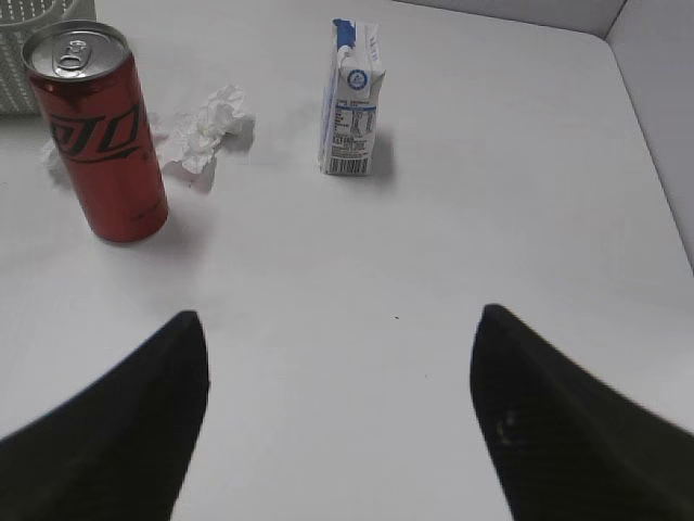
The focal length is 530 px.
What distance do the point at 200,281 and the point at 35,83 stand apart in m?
0.154

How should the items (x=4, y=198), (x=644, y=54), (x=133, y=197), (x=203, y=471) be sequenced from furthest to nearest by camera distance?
(x=644, y=54)
(x=4, y=198)
(x=133, y=197)
(x=203, y=471)

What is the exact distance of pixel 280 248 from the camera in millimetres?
394

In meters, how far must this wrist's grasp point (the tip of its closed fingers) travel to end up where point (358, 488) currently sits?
0.208

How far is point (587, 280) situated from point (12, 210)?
1.406 feet

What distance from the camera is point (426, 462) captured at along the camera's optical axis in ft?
1.017

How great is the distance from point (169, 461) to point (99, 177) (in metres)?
0.269

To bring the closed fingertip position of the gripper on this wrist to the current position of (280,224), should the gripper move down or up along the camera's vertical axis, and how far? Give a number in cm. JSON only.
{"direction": "up", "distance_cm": 3.8}

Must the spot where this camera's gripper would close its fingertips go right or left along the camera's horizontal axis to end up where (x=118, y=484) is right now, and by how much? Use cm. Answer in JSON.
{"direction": "left", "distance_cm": 3.1}

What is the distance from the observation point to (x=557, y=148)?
506 millimetres

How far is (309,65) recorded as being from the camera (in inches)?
21.30

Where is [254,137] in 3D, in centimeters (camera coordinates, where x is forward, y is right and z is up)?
(46.4, -8.3, 9.0)

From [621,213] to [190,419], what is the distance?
0.445 m

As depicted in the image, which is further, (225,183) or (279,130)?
(279,130)

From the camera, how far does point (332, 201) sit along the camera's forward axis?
0.428m

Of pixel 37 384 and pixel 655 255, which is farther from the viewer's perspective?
pixel 655 255

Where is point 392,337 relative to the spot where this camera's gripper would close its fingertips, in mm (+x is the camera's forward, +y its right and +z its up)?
(238, 30, -40)

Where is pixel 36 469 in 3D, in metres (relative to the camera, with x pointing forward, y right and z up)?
(0.065, -0.038, -0.028)

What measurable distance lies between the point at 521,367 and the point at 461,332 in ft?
0.917

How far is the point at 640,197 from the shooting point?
1.565 feet

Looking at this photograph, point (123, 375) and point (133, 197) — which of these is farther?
point (133, 197)

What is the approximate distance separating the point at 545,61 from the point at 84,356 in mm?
545

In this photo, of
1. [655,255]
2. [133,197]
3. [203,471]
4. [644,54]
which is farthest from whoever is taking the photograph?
[644,54]

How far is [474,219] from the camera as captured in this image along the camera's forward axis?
43.5 centimetres

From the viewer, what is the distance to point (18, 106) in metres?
0.420

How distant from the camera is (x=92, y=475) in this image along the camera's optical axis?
6.8cm

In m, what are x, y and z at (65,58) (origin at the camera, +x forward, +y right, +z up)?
(0.280, -0.148, 0.095)
